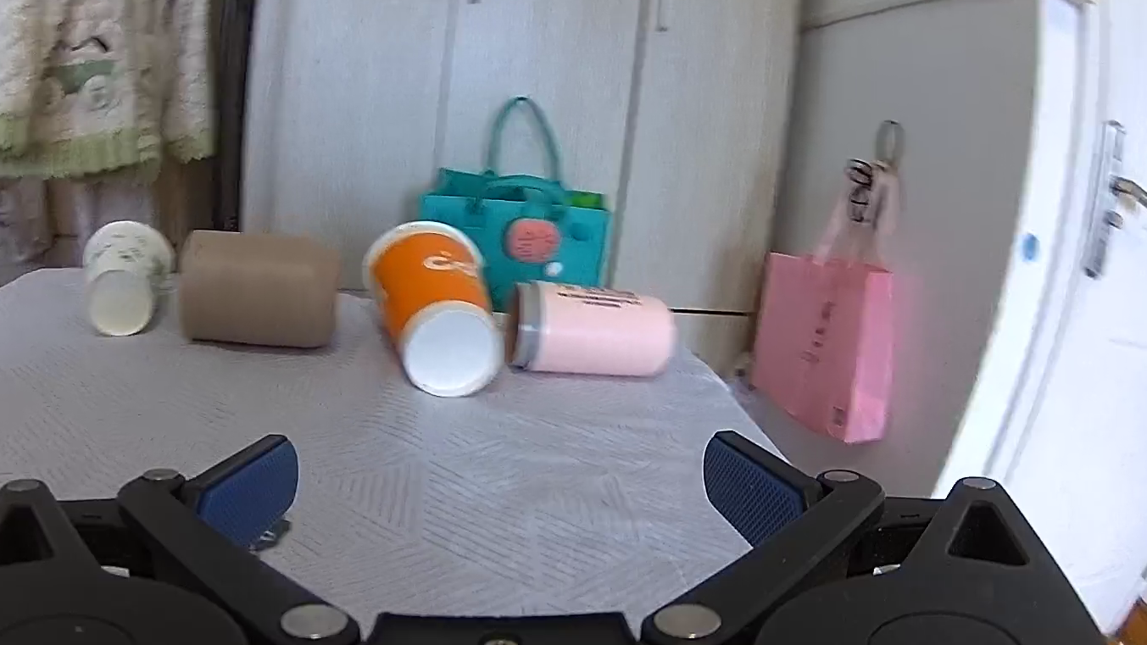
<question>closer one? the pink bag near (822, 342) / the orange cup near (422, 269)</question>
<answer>the orange cup</answer>
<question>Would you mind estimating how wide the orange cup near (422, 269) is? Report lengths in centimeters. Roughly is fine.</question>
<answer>7 cm</answer>
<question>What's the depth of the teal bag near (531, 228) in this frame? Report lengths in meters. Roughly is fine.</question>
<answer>0.93 m</answer>
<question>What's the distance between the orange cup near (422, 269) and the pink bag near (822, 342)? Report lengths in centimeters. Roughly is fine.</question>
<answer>76 cm</answer>
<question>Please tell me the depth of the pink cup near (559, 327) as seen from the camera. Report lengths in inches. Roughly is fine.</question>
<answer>16 in</answer>
